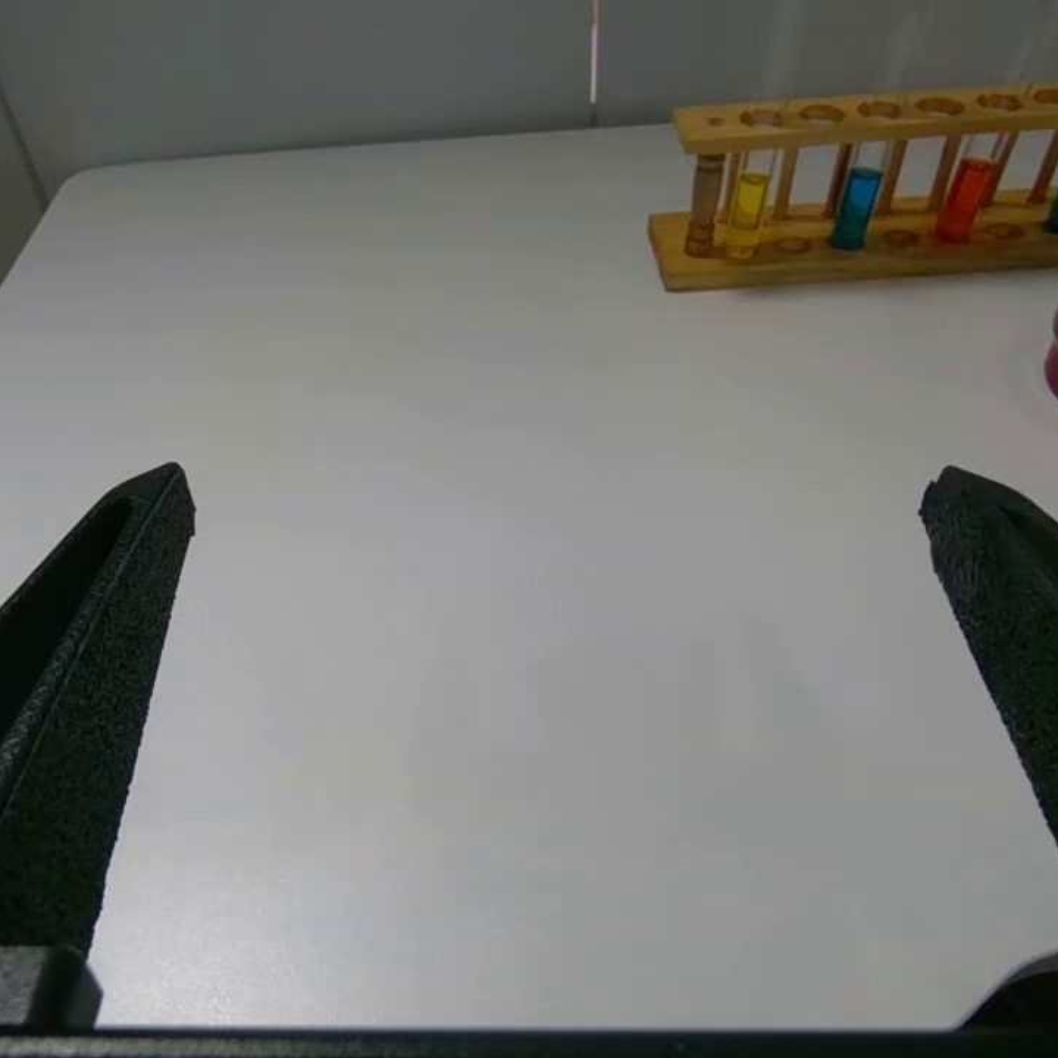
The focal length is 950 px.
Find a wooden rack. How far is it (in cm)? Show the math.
Pixel: (839, 122)
Edges: (1035, 86), (1048, 264)
Size in pixels = sqrt((1048 - 1035)^2 + (264 - 86)^2) = 178 px
Real size ≈ 9.3 cm
Depth = focal length * real size / size in pixels = 950 * 9.3 / 178 = 49.6 cm
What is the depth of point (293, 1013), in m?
0.27
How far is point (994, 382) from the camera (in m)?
0.45
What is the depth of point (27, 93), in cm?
64.7
